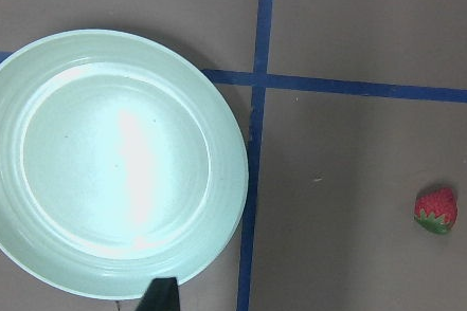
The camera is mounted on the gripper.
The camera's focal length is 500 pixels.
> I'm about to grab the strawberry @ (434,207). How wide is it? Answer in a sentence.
The true width of the strawberry @ (434,207) is 3.1 centimetres.
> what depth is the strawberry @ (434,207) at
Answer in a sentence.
The camera sees the strawberry @ (434,207) at a depth of 37.2 centimetres.
